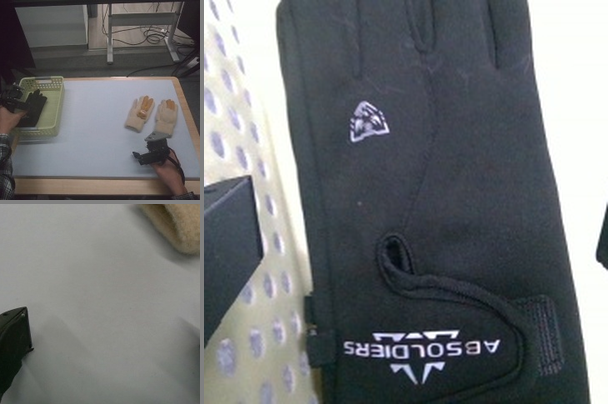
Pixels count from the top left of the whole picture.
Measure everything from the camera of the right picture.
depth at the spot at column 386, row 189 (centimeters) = 12.5
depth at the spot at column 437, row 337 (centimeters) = 11.0
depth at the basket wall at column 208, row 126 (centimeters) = 11.1
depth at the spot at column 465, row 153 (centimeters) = 12.7
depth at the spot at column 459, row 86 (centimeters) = 13.4
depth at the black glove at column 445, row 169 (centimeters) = 12.5
